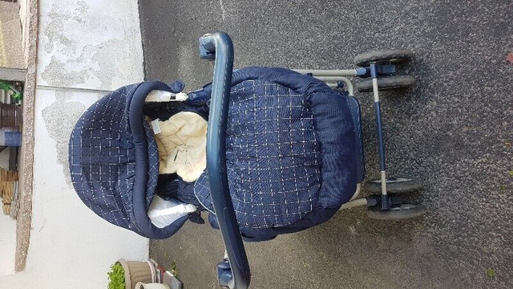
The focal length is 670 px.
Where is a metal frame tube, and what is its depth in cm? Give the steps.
Position in the image: (380, 136)
Endpoints: (373, 63), (386, 208)
Size in pixels = √((386 − 373)² + (208 − 63)²) = 146 px
True size ≈ 45.1 cm
Distance from the camera = focal length × true size ÷ size in pixels = 670 × 45.1 ÷ 146 = 207.0 cm
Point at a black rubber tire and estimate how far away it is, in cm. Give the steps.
Position in the image: (393, 185)
Endpoints: (363, 185), (422, 185)
Size in pixels = 422 − 363 = 59 px
True size ≈ 18.8 cm
Distance from the camera = focal length × true size ÷ size in pixels = 670 × 18.8 ÷ 59 = 213.5 cm
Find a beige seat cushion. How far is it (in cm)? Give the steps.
Position in the image: (183, 145)
Endpoints: (183, 111), (183, 180)
Size in pixels = 180 − 111 = 69 px
True size ≈ 21.6 cm
Distance from the camera = focal length × true size ÷ size in pixels = 670 × 21.6 ÷ 69 = 209.7 cm
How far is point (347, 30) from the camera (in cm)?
242.4
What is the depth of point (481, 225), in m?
2.07
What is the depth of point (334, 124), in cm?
182.8
